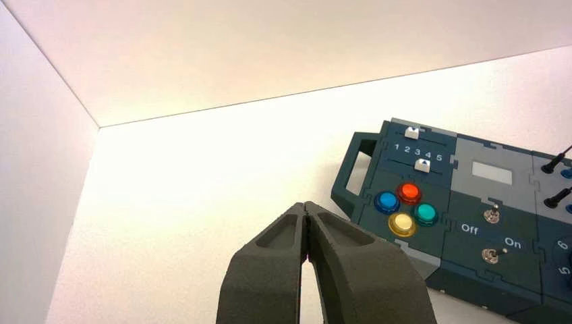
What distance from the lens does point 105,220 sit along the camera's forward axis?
49.4 cm

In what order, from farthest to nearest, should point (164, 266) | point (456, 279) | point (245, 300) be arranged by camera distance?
point (164, 266) > point (456, 279) > point (245, 300)

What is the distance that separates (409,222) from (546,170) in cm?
21.3

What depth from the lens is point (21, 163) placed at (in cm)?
41.9

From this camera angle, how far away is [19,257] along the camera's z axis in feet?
1.28

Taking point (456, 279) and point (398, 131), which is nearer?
point (456, 279)

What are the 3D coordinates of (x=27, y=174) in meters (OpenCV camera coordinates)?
(-0.380, 0.016, 0.428)

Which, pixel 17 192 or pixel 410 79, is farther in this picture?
pixel 410 79

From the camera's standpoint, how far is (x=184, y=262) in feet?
1.44

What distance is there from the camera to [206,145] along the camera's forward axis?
22.81 inches

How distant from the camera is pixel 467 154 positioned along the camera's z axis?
41.8cm

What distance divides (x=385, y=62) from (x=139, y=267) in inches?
24.12

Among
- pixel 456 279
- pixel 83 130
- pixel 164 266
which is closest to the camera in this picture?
pixel 456 279

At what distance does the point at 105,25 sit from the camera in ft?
1.59

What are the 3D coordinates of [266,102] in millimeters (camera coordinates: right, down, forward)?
(-42, -133, 642)

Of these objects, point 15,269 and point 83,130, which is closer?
point 15,269

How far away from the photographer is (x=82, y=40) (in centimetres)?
49.6

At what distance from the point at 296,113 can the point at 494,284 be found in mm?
434

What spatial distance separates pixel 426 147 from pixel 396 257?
394 millimetres

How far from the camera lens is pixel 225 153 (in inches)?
22.15

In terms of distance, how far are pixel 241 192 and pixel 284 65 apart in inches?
10.99

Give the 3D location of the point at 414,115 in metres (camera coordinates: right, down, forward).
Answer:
(0.260, -0.098, 0.587)

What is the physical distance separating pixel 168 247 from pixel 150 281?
5.3cm
